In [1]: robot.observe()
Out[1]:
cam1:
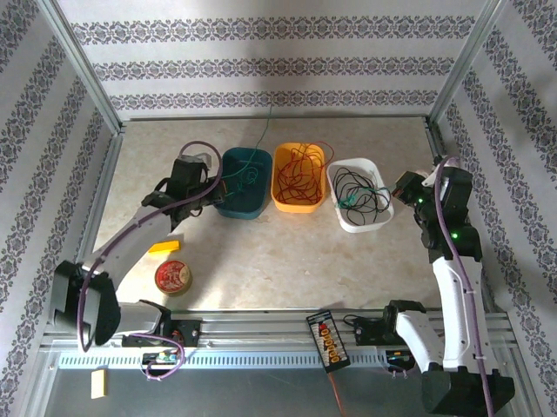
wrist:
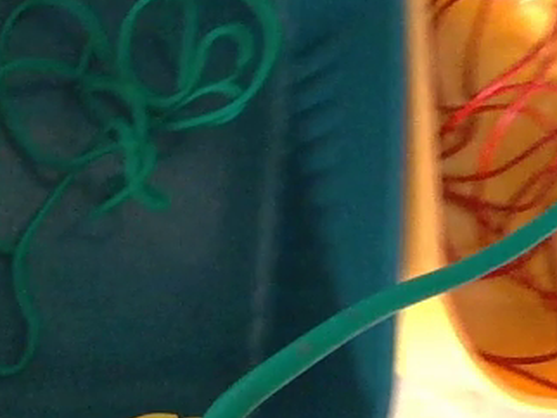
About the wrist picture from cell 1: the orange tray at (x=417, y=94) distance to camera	10.3 inches.
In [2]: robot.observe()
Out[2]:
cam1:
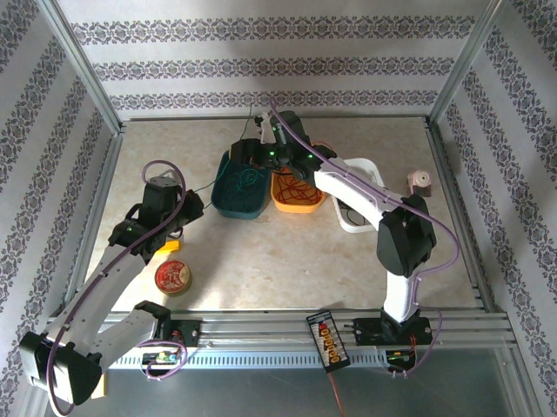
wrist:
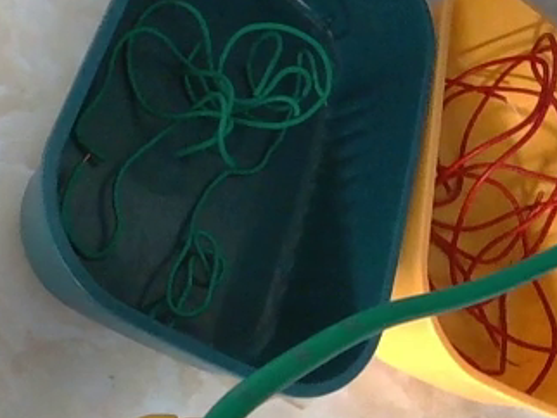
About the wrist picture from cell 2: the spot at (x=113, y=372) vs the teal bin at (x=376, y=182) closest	The spot at (x=113, y=372).
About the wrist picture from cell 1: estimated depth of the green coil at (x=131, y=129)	10.0 inches.
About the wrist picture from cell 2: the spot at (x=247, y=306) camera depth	13.3 inches.
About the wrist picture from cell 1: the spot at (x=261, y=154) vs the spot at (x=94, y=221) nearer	The spot at (x=94, y=221).
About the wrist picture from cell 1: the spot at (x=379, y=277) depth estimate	9.3 inches.
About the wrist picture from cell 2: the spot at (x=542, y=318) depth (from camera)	17.6 inches.
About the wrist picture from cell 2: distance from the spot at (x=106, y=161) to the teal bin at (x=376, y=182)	5.2 inches.
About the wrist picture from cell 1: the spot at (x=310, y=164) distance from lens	11.2 inches.
